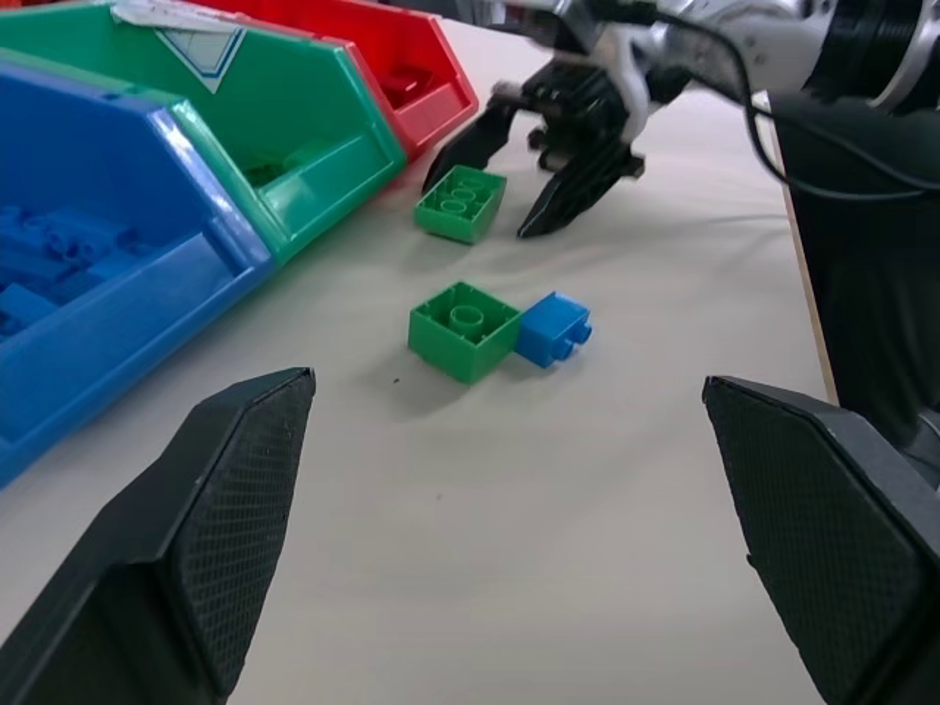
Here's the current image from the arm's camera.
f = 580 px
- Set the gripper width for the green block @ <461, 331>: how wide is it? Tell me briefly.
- A gripper closing on the green block @ <461, 331> needs an opening of about 4.0 centimeters.
